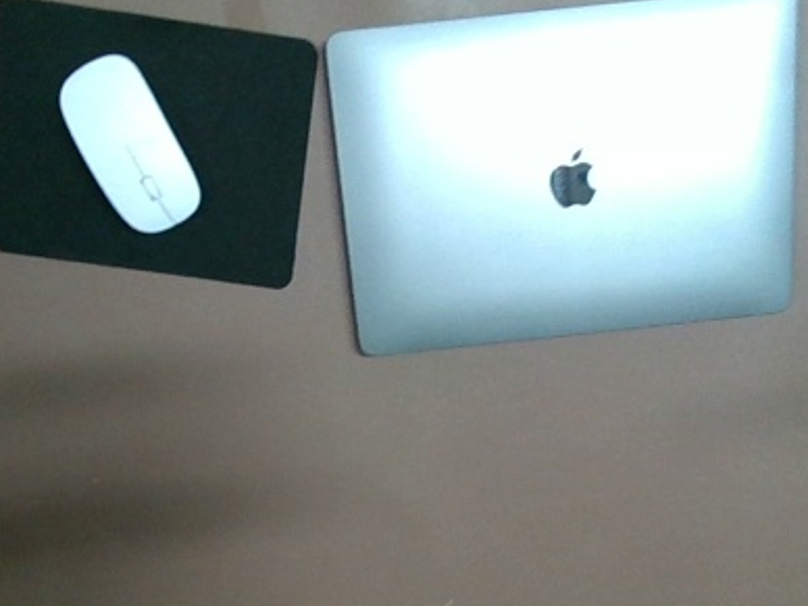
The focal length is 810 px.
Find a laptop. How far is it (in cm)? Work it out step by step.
Pixel: (563, 169)
Endpoints: (342, 195), (791, 149)
Apparent size = √((791 − 342)² + (195 − 149)²) = 451 px
Real size ≈ 30.0 cm
Distance from the camera = focal length × real size / apparent size = 810 × 30.0 / 451 = 53.9 cm
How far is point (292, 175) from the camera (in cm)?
53.5
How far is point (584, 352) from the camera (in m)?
0.568
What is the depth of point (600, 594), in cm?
61.6
